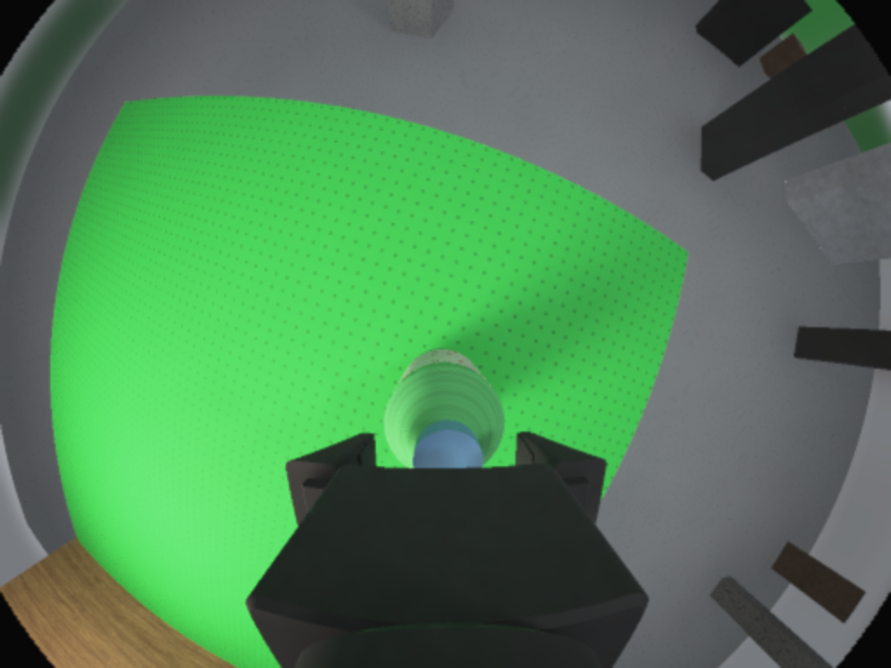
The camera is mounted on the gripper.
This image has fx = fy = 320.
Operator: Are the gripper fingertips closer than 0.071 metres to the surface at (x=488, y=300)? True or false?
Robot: false
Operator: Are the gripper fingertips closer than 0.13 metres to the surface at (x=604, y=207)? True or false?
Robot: false
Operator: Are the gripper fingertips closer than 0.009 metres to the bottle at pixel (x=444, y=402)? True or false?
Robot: false
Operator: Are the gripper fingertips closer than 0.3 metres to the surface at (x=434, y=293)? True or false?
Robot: true
